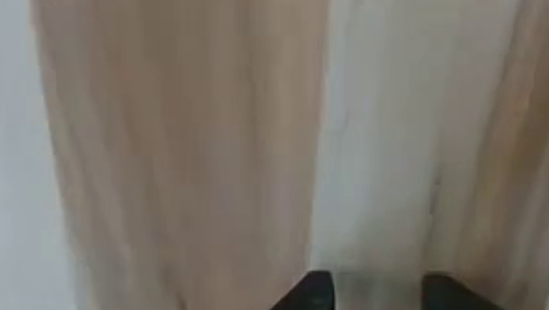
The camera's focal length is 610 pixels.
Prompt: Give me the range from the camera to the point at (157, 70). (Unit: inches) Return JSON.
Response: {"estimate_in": 3.8}

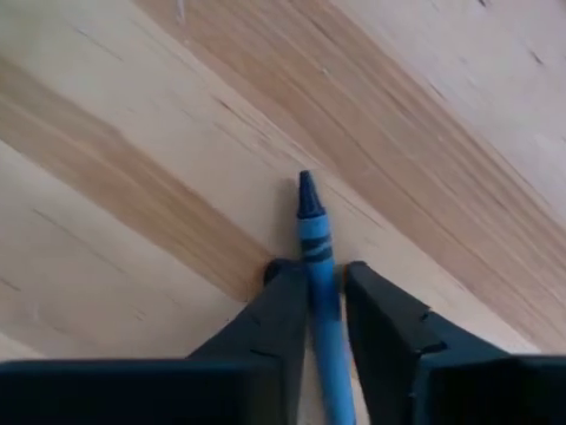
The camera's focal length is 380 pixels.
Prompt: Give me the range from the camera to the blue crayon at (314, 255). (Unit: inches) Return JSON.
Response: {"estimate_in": 3.7}

